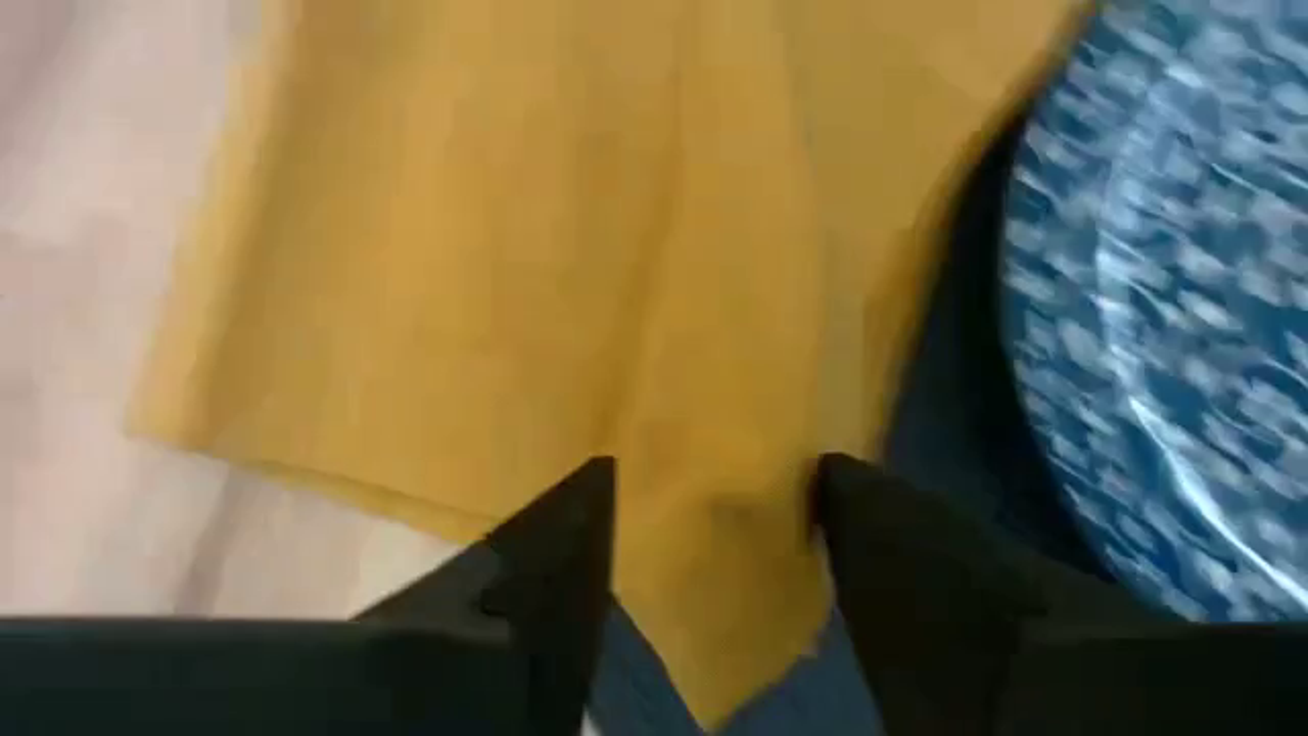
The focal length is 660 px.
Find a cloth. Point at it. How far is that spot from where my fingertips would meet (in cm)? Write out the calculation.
Where the fingertips would meet: at (720, 489), depth ≈ 11.0 cm
Cloth: at (561, 248), depth ≈ 18.5 cm
Forward = object depth - fingertip depth = 18.5 - 11.0 = 7.5 cm
Right of the fingertips ≈ -3.8 cm
Down from the fingertips ≈ -5.4 cm
Distance = √(forward² + right² + down²) = √(7.5² + (-3.8)² + (-5.4)²) = 10.0 cm
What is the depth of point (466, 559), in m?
0.07
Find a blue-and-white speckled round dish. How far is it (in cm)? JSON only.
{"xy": [1155, 217], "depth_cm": 17.2}
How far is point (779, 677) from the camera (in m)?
0.17
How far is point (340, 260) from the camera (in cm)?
19.1
